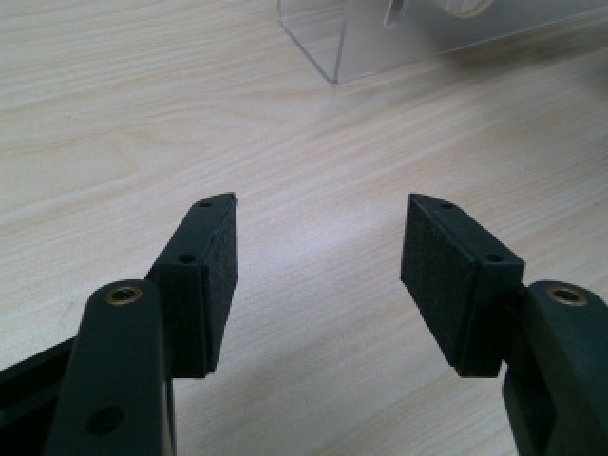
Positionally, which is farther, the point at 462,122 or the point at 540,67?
the point at 540,67

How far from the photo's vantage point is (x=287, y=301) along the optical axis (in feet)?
0.49

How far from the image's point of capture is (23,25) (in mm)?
220

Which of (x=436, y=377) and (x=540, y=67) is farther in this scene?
(x=540, y=67)

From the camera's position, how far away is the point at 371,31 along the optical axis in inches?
7.82

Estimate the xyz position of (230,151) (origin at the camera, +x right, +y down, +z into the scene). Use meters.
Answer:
(-0.033, -0.035, 0.185)

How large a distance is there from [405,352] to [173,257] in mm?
96

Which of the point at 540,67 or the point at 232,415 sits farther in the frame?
the point at 540,67

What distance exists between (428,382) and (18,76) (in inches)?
9.05

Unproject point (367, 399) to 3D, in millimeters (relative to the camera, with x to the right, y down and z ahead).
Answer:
(20, 55, 132)

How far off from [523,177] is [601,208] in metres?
0.04

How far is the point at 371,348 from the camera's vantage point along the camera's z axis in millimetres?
142

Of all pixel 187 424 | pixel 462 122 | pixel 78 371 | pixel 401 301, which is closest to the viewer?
pixel 78 371

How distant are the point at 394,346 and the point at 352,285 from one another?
0.03 m

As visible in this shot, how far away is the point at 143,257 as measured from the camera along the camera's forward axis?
151 mm

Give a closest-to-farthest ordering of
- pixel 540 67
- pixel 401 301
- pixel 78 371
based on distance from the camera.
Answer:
pixel 78 371, pixel 401 301, pixel 540 67

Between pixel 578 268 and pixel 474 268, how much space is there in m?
0.12

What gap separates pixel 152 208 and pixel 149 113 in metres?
0.06

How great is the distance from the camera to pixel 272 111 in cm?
20.2

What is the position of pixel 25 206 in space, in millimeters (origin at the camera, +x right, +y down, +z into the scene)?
(-109, -9, 158)

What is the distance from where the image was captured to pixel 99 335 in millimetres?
61

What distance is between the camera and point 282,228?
0.541 ft

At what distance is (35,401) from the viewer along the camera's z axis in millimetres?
62
